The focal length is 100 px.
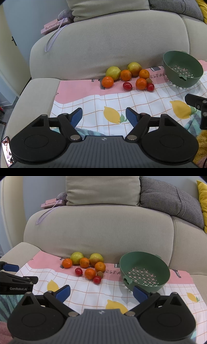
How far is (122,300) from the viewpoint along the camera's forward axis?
299 mm

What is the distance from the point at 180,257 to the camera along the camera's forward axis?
1.321 ft

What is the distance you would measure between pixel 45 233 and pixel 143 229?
0.493 meters

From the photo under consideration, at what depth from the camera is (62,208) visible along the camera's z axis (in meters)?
0.404

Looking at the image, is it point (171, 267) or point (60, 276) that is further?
point (171, 267)

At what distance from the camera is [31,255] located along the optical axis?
382 millimetres

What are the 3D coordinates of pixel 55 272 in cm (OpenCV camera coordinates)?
(-19.7, 3.7, 34.7)

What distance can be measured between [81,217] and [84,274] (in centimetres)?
26.0

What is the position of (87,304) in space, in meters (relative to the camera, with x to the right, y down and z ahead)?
(-0.053, 0.127, 0.272)

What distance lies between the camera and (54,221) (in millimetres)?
409

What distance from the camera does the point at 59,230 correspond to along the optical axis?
41.9 cm

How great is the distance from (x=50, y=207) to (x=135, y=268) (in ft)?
1.922

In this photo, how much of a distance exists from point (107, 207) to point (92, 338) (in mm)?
451

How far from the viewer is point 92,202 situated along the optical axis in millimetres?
393

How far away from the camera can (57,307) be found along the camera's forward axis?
0.199 feet

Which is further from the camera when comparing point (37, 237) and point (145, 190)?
point (37, 237)

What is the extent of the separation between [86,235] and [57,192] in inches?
17.31

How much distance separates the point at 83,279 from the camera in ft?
1.145

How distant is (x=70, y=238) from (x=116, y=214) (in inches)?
9.45

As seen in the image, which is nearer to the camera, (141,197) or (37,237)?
(141,197)

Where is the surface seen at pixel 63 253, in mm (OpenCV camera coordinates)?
(-207, -46, 449)
